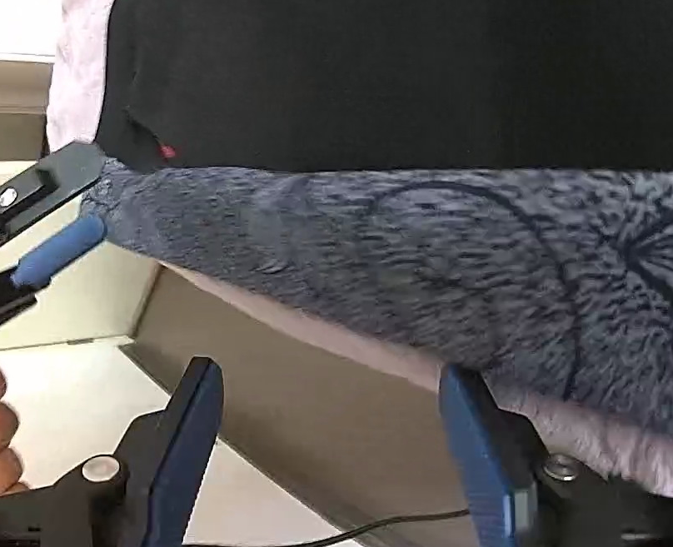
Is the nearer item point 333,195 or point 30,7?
point 333,195

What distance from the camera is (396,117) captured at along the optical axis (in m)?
0.11

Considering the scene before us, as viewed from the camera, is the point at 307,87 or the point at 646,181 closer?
the point at 646,181

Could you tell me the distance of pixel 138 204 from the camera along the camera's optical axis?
0.752ft

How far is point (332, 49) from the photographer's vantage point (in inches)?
4.80

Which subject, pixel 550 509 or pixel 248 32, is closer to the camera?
pixel 550 509

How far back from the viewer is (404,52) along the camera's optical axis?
4.12 inches

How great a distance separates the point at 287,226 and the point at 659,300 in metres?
0.10

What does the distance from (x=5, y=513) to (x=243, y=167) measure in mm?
125

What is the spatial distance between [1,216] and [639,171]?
0.543 feet

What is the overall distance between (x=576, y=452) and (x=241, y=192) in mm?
119

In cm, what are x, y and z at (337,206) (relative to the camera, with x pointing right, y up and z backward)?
(0.0, 1.6, -11.8)

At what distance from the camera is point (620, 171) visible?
71 millimetres

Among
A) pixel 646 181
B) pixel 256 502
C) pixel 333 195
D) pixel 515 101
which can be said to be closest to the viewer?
pixel 646 181

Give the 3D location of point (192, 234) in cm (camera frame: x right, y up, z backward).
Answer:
(-5.5, 1.4, -18.9)

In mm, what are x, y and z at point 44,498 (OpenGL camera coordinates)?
(-47, -38, -67)

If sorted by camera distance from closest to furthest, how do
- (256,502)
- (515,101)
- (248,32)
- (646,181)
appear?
1. (646,181)
2. (515,101)
3. (248,32)
4. (256,502)

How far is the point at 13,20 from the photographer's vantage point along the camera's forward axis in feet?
3.39

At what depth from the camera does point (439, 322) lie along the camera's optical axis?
0.11 m

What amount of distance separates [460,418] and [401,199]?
47 mm

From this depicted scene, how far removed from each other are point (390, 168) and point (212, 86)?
0.295 feet

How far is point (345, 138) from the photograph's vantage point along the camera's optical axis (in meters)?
0.12

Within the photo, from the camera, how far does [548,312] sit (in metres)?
0.09
